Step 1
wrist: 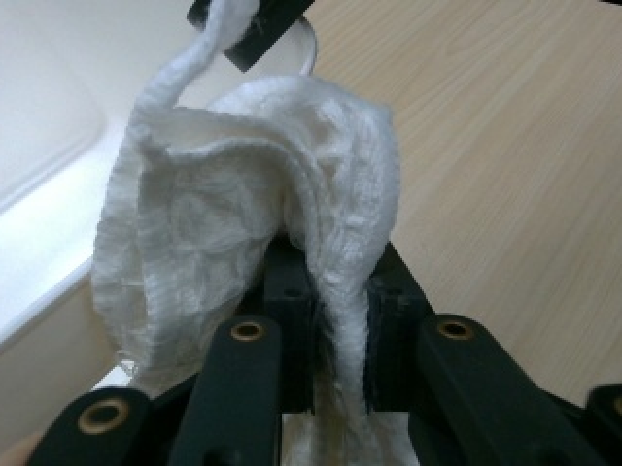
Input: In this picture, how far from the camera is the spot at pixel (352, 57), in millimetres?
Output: The depth is 355 mm.
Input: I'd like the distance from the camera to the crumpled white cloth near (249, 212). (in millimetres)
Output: It's 91 mm away.
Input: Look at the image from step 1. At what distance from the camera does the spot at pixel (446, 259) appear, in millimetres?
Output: 240 mm from the camera.
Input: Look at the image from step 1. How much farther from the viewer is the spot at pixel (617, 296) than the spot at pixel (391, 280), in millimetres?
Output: 136 mm more distance.
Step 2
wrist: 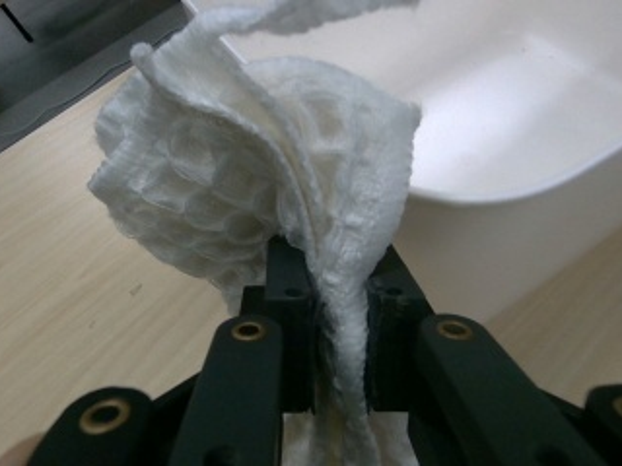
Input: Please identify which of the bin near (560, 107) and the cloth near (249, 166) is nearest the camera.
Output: Looks like the cloth.
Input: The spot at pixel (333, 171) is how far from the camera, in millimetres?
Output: Somewhere near 90 mm.
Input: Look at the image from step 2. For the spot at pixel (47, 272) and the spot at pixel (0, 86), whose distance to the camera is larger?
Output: Probably the spot at pixel (0, 86).
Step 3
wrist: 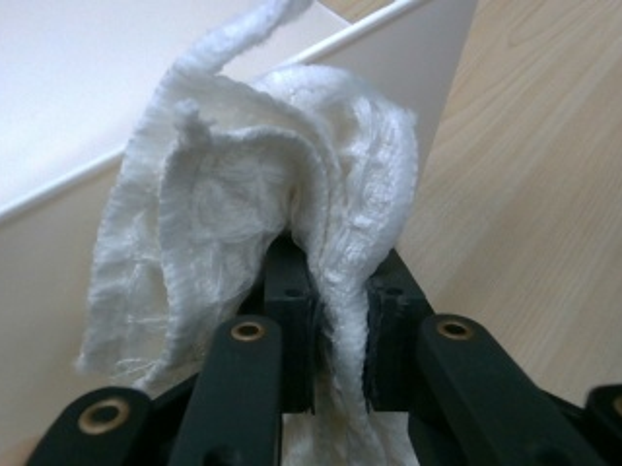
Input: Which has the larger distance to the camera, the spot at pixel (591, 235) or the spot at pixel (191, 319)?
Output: The spot at pixel (591, 235) is deeper.
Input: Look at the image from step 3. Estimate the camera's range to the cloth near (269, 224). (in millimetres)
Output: Its depth is about 92 mm.
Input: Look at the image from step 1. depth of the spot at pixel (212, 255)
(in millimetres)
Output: Roughly 90 mm from the viewpoint.
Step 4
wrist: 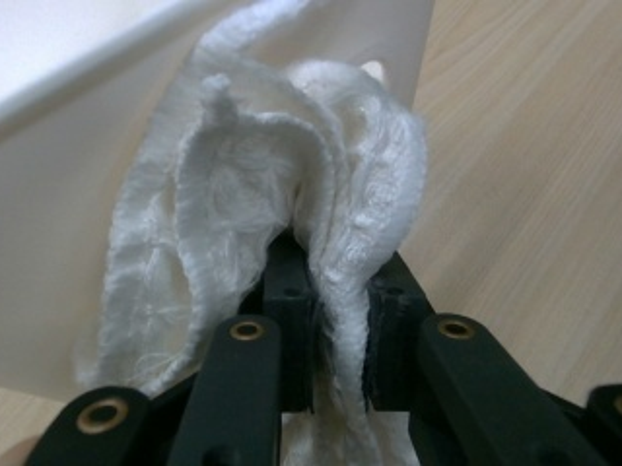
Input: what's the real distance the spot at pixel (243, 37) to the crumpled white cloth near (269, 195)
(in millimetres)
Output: approx 32 mm
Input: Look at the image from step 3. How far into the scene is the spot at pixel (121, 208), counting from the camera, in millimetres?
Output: 86 mm or so.
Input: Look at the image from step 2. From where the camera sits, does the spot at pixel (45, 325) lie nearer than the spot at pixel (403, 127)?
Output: Nope
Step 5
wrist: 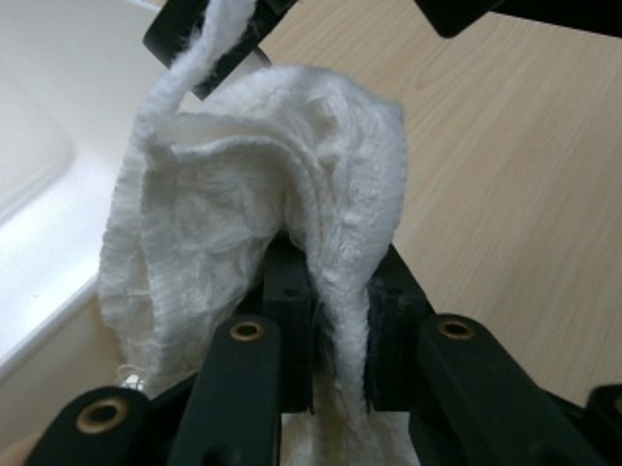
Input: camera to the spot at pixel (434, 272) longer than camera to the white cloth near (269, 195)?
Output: Yep
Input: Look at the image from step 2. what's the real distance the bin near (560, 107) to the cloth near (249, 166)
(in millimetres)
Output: Roughly 277 mm in a straight line.
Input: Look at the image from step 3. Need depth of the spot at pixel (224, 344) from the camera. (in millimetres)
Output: The camera is 67 mm from the spot at pixel (224, 344).
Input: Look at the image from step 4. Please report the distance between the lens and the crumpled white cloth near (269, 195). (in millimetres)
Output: Looks like 91 mm.
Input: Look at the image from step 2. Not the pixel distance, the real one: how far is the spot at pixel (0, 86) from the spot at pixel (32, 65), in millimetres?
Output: About 145 mm.
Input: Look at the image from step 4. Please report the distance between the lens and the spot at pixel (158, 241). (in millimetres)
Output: 87 mm, roughly.
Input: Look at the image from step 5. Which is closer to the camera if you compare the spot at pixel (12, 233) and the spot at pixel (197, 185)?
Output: The spot at pixel (197, 185), I think.
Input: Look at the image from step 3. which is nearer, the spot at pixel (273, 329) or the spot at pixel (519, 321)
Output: the spot at pixel (273, 329)
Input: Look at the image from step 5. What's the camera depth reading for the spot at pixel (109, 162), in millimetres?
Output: Looks like 276 mm.
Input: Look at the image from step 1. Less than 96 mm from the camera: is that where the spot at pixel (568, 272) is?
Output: Nope
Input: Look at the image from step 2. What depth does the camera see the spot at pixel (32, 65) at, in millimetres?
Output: Around 1615 mm.
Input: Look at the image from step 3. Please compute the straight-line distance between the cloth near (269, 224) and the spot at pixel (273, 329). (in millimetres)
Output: ~28 mm
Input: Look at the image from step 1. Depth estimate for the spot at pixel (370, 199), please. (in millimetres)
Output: Roughly 85 mm.
